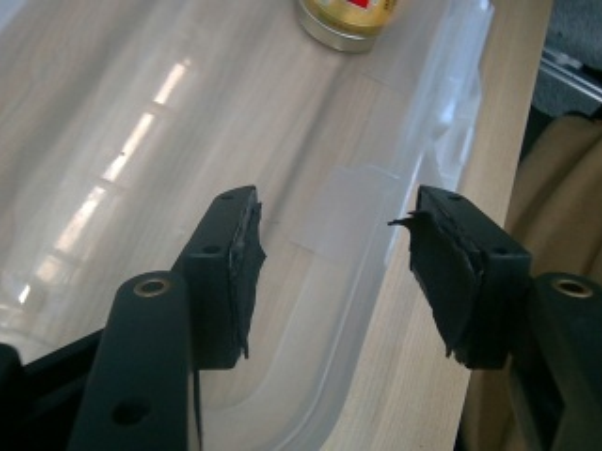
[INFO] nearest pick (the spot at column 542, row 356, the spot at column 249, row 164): the spot at column 542, row 356
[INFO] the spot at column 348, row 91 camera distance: 251 mm
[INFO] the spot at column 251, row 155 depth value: 227 mm
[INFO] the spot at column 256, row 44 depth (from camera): 249 mm
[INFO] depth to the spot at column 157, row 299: 72 mm
